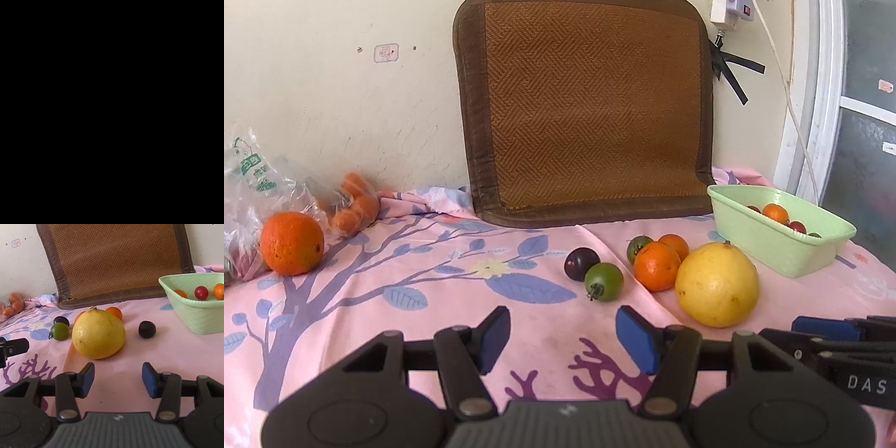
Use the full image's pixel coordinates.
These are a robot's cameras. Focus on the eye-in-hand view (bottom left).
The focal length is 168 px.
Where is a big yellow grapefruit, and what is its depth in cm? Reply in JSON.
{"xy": [98, 334], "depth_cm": 17.6}
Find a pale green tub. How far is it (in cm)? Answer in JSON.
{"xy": [220, 315], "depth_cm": 18.1}
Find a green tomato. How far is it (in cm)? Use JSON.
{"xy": [59, 331], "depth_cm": 24.6}
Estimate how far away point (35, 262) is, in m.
0.435
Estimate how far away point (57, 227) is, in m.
0.375
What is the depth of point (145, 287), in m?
0.393
